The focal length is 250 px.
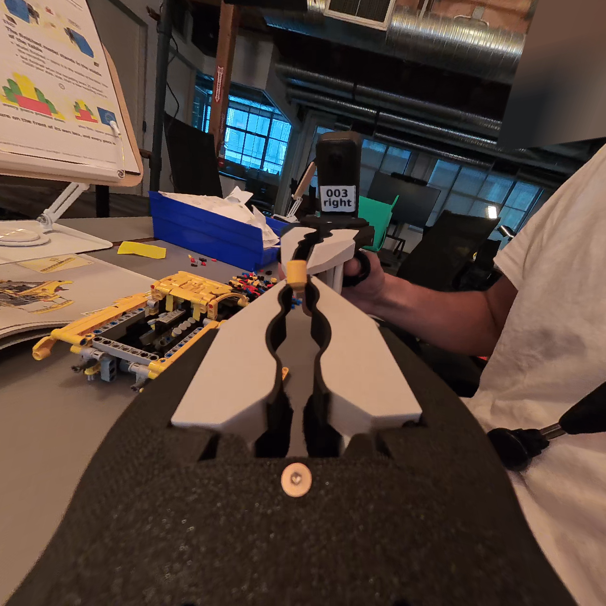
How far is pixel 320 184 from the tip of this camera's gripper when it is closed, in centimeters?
17.2

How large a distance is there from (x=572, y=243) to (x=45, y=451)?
453mm

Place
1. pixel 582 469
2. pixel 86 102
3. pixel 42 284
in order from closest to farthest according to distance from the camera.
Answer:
pixel 582 469
pixel 42 284
pixel 86 102

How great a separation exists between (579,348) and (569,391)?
3.7 centimetres

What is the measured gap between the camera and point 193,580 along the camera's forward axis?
0.126 feet

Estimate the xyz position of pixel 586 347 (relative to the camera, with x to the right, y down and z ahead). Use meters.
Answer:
(0.232, 0.036, 0.208)

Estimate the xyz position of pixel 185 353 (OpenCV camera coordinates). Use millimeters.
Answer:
(-38, 16, 83)

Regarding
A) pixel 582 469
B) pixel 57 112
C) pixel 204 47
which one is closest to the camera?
pixel 582 469

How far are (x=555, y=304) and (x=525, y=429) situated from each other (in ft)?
0.39

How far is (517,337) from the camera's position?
0.907ft

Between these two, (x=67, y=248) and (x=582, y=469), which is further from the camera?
(x=67, y=248)

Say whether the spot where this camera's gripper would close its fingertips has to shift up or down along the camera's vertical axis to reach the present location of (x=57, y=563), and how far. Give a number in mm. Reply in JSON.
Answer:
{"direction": "down", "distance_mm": 58}

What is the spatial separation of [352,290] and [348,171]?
12.7 cm

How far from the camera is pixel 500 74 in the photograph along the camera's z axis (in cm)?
272.8

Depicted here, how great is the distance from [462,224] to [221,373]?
4.814 feet

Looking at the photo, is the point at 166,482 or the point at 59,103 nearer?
the point at 166,482

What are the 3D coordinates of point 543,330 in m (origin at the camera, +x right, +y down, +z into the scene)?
(0.234, 0.027, 0.248)

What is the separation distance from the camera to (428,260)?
1.29 metres

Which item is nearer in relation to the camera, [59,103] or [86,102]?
[59,103]

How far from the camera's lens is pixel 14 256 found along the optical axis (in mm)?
356

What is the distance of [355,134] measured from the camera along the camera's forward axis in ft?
0.81

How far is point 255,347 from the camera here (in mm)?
86

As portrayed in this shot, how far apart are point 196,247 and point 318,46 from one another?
5.12 metres

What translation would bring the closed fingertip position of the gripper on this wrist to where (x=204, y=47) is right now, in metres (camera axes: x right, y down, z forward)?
(-1.742, -4.518, 4.352)

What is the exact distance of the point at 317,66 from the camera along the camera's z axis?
14.045 feet

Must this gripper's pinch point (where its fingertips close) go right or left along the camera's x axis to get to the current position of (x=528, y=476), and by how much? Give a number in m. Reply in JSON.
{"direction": "right", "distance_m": 0.185}

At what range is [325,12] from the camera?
2.60 m
